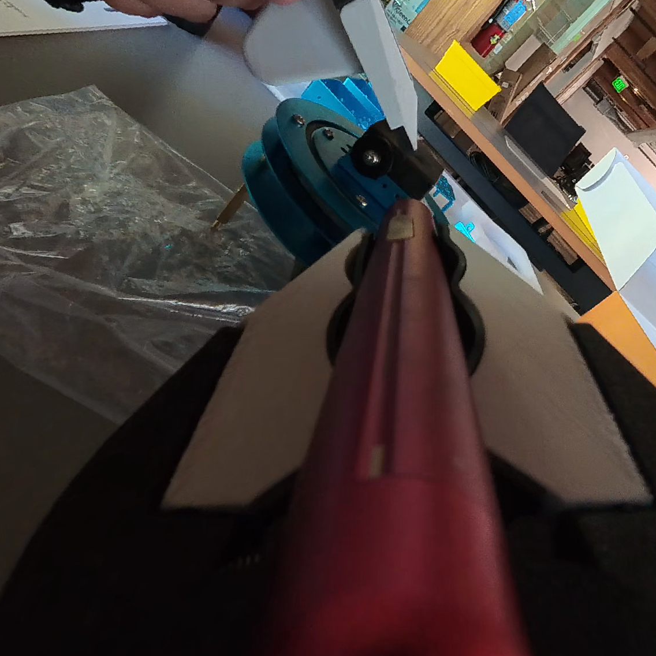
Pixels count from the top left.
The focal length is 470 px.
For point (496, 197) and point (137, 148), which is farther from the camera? point (496, 197)
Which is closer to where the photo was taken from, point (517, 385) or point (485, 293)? point (517, 385)
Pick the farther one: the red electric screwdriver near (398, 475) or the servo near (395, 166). servo
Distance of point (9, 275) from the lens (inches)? 7.0
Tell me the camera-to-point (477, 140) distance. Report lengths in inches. 45.9
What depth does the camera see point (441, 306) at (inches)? 3.3
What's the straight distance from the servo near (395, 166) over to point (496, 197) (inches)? 46.3
